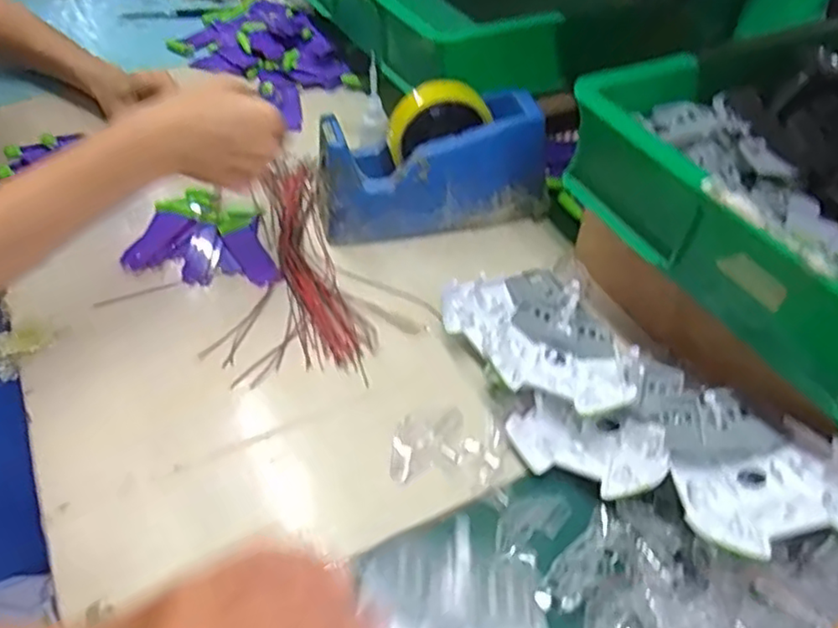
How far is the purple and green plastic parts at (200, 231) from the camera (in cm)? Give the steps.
Edges: (119, 260), (280, 277)
Real span: about 14.1 cm
Span in pixels = sqrt((280 - 119)^2 + (277 - 260)^2) = 162 px
Focal length: about 660 px
Distance = focal length * real span / span in pixels = 660 * 14.1 / 162 = 57.4 cm
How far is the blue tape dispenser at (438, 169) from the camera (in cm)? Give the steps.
Edges: (323, 182), (545, 151)
Real span: about 19.6 cm
Span in pixels = sqrt((545 - 323)^2 + (182 - 151)^2) = 224 px
Distance = focal length * real span / span in pixels = 660 * 19.6 / 224 = 57.8 cm
